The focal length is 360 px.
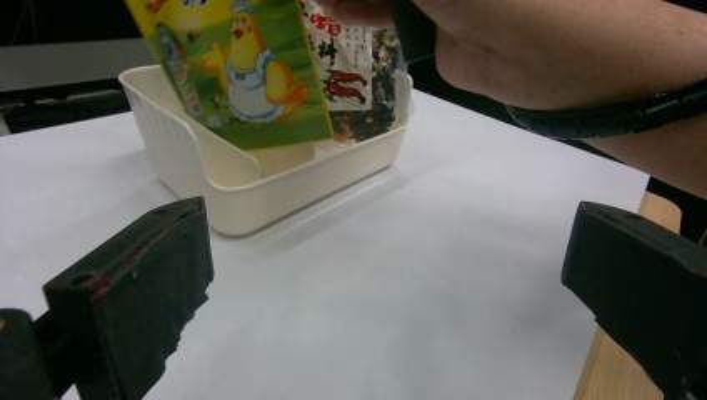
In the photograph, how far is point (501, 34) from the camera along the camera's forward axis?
0.147 m

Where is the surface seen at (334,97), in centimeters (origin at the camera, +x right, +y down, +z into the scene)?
(-1.8, -9.5, 33.5)

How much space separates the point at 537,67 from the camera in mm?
150

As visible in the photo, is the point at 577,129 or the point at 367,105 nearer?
the point at 577,129

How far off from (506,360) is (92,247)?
0.925 feet

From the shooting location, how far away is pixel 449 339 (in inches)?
8.83

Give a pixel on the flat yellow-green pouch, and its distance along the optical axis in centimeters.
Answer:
[242, 70], 25.8 centimeters

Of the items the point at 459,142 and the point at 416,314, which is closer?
the point at 416,314

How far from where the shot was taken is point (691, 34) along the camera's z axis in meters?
0.131

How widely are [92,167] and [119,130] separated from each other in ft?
0.253

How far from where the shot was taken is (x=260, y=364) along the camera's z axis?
0.196 metres

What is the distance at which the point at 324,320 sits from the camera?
224mm

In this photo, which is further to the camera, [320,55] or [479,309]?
[320,55]

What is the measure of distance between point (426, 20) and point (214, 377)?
0.687 feet

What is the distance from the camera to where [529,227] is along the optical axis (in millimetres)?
333

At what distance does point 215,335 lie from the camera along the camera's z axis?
0.206 metres

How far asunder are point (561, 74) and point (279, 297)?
196 mm

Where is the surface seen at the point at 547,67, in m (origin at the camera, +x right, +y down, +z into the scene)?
(0.079, -0.055, 0.147)
